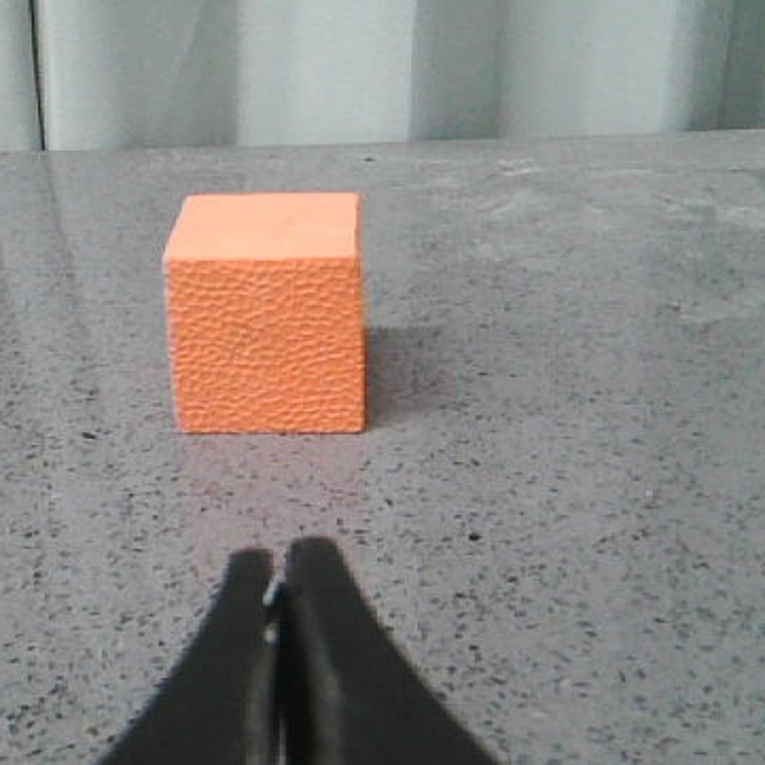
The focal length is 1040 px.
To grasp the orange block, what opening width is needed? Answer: 5.9 centimetres
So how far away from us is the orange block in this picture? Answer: 31.0 centimetres
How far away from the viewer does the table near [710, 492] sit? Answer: 29.5 centimetres
